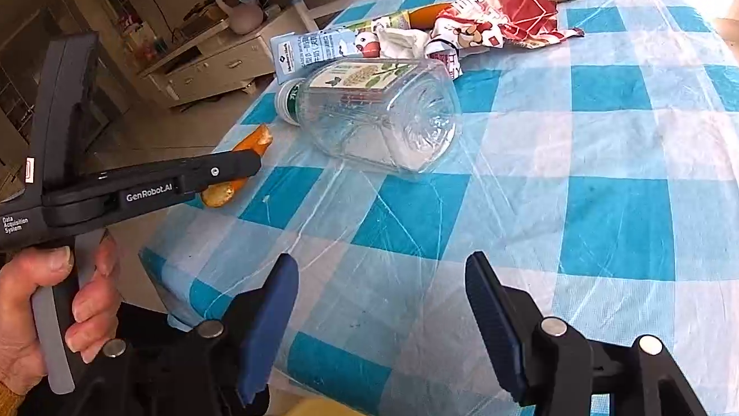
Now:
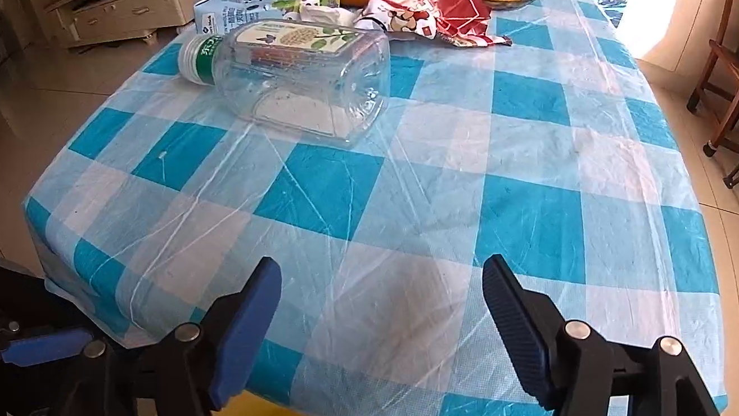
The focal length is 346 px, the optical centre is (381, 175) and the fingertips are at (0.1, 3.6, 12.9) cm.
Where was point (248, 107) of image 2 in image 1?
[335, 146]
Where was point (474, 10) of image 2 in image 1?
[540, 8]
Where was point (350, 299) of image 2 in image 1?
[438, 315]
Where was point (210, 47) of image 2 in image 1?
[296, 92]
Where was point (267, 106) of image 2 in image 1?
[353, 142]
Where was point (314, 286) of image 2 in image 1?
[405, 306]
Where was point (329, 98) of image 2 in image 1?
[392, 132]
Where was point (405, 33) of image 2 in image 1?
[476, 47]
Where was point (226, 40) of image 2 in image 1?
[304, 88]
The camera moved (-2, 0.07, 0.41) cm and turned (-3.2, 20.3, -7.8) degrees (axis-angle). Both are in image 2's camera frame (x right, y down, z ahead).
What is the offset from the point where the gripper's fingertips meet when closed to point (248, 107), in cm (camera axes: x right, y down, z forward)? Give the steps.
Match in image 1: (335, 146)
Lens distortion: too large to triangulate
Depth ≈ 19.9 cm
Right of the camera ≈ -8.2 cm
Down from the camera ≈ -4.2 cm
From the fingertips = (right, down, depth) − fingertips = (-8.2, -4.2, 19.9) − (0.1, 3.6, 12.9) = (-8.3, -7.8, 7.0) cm
Between the fingers? no
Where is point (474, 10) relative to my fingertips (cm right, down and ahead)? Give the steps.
Match in image 1: (540, 8)
Lens distortion: too large to triangulate
Depth ≈ 27.2 cm
Right of the camera ≈ 8.2 cm
Down from the camera ≈ -14.5 cm
From the fingertips = (right, down, depth) − fingertips = (8.2, -14.5, 27.2) − (0.1, 3.6, 12.9) = (8.1, -18.1, 14.3) cm
Between the fingers? no
